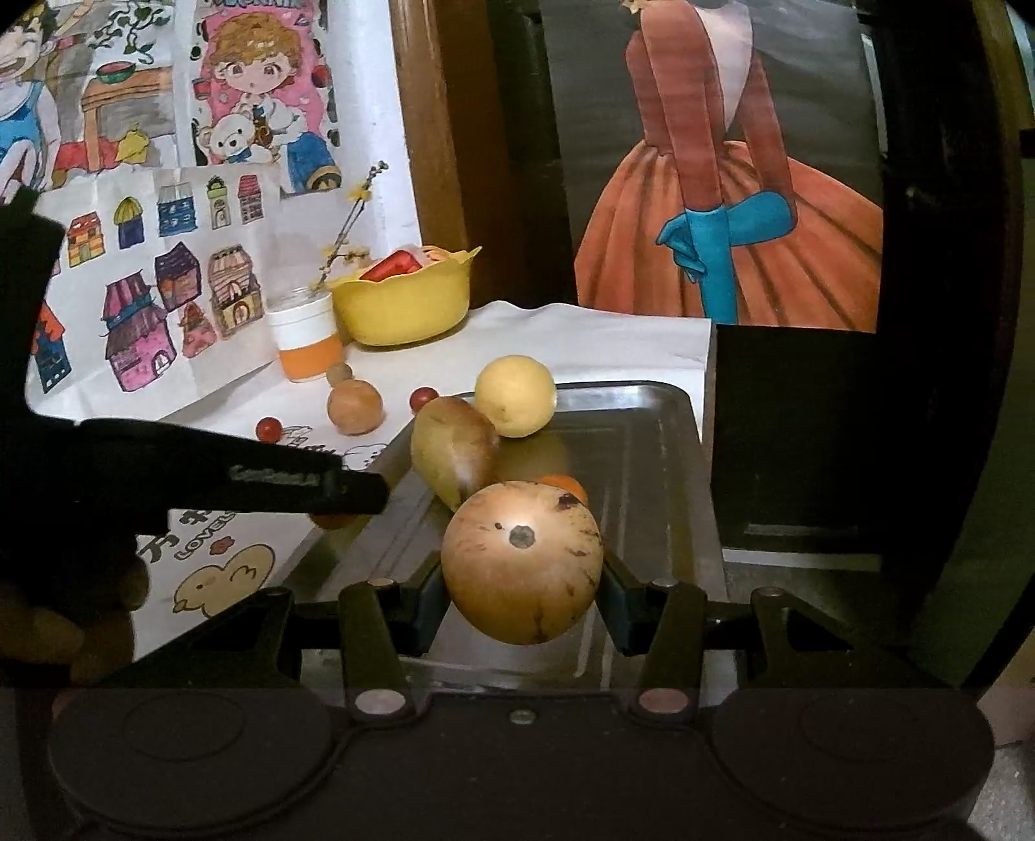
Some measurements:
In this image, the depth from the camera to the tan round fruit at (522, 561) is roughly 11.5cm.
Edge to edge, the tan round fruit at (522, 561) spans 4.2cm.
